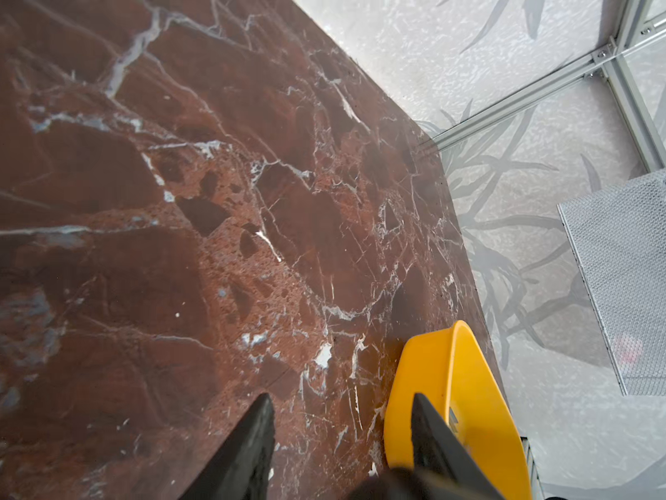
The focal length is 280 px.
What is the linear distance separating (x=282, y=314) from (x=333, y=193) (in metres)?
0.14

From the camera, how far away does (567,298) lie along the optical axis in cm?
61.1

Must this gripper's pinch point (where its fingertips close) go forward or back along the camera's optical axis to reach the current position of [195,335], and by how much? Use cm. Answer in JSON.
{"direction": "forward", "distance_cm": 5.9}

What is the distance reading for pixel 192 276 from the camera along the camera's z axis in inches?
6.32

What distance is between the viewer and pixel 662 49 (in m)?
0.53

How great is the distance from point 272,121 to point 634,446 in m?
0.86

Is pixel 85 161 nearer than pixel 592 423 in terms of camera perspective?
Yes

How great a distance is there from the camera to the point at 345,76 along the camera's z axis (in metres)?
0.39

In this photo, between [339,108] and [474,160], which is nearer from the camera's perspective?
[339,108]

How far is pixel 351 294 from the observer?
0.888 feet

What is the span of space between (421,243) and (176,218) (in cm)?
37.1

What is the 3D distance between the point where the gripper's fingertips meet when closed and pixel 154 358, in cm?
9.7

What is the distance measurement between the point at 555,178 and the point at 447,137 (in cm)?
27.1

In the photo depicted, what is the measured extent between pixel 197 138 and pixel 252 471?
0.18 m

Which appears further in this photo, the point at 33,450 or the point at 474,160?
the point at 474,160

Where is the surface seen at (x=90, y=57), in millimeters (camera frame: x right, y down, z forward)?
(-126, -94, 150)

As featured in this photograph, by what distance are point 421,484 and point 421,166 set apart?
55.7 centimetres

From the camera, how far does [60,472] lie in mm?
106

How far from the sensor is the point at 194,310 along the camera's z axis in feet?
0.51

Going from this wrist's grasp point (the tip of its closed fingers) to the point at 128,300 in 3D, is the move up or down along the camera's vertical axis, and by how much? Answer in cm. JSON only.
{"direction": "up", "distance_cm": 2.8}

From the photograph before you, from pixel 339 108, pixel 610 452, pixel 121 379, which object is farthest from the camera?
pixel 610 452

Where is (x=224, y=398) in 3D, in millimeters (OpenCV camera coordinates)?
(-59, 76, 156)

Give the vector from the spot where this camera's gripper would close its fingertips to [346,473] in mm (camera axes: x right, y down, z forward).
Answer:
(8, 104, 114)

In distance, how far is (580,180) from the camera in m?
0.60

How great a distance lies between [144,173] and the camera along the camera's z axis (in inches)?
6.10

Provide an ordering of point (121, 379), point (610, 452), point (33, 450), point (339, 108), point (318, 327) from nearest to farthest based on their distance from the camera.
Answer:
point (33, 450)
point (121, 379)
point (318, 327)
point (339, 108)
point (610, 452)

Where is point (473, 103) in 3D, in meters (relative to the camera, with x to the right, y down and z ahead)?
(0.344, -0.332, 0.670)
